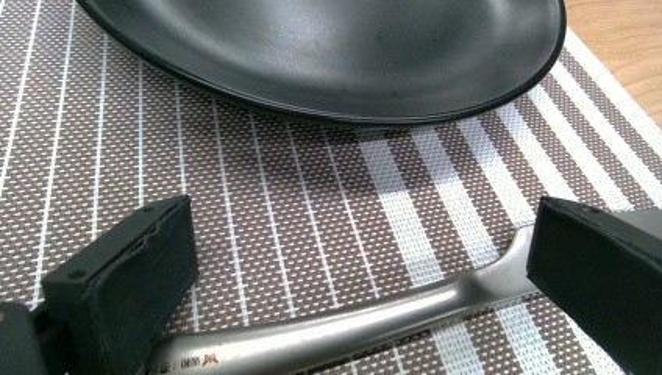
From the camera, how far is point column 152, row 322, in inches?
The depth is 2.6 in.
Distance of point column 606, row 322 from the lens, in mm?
It's roughly 68 mm from the lens.
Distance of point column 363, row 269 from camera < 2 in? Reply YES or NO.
NO
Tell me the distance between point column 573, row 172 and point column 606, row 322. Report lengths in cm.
About 9.0 cm apart.
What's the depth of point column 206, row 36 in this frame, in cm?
That's 13.3 cm.
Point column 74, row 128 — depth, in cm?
Around 11.4 cm.
